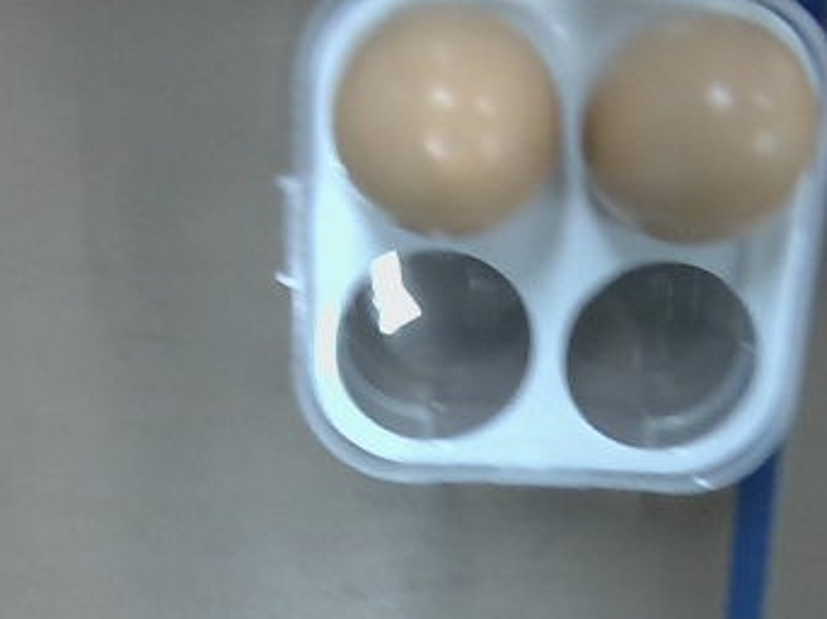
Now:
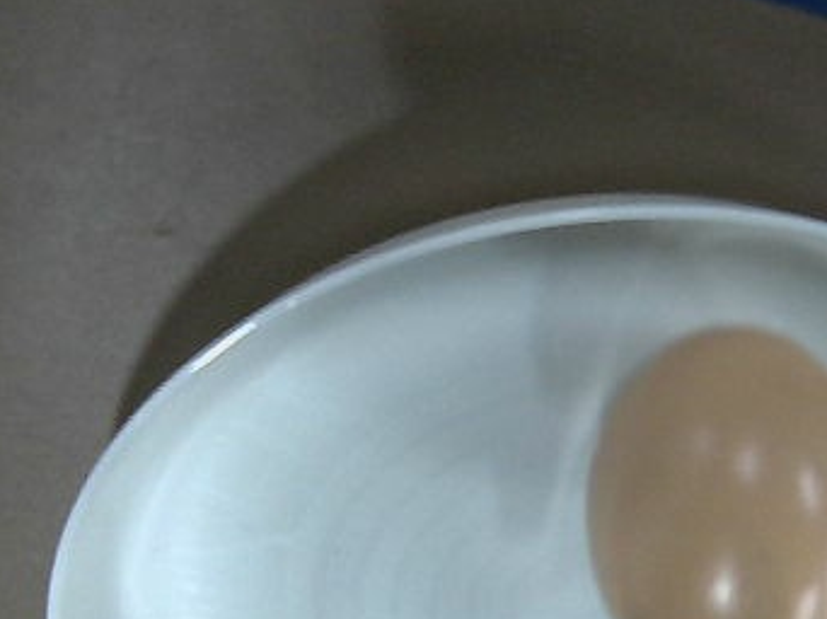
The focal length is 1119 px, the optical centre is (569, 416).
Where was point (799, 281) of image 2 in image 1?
out of view
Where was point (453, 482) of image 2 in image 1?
out of view
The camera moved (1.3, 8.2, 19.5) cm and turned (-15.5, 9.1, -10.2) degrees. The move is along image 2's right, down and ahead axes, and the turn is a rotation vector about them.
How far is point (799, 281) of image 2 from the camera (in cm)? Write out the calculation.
Match in image 1: out of view, so can't triangulate
Estimated depth ~ 17.2 cm
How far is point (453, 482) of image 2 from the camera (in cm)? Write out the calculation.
Match in image 1: out of view, so can't triangulate
Estimated depth ~ 19.1 cm
